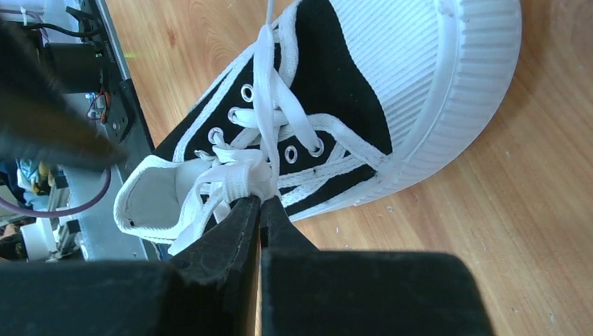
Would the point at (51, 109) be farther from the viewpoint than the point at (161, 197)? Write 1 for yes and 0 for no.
0
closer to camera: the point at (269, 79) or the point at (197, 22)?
The point at (269, 79) is in front.
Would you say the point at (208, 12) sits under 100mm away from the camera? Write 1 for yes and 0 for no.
0
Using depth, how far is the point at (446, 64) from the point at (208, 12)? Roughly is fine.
Best guess: 210mm.
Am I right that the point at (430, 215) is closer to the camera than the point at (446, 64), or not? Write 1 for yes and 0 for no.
0
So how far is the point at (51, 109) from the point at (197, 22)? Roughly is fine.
Roughly 202mm in a straight line.
